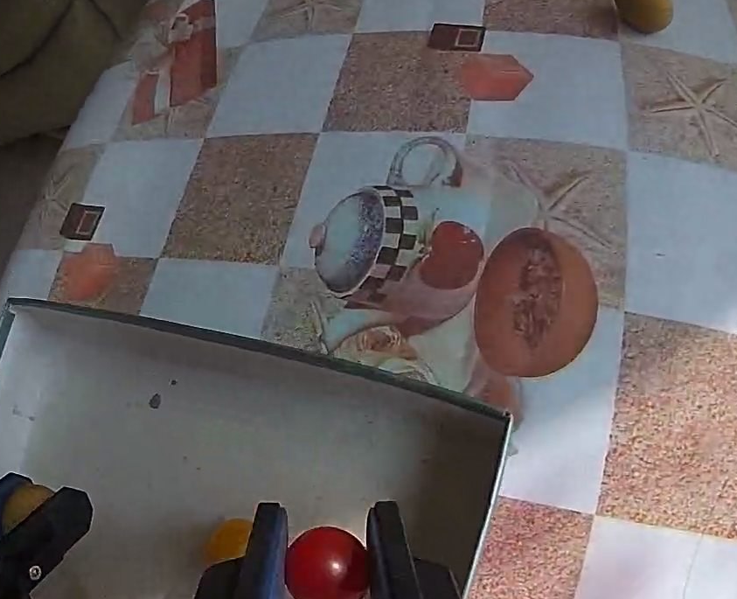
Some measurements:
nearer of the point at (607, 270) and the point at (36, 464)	the point at (607, 270)
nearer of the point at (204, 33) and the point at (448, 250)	the point at (448, 250)
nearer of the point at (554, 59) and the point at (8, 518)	the point at (8, 518)
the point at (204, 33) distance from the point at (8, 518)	0.274 metres
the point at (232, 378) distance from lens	0.190 metres
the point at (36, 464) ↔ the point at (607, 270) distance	0.249 metres
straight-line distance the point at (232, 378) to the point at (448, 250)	0.090 metres
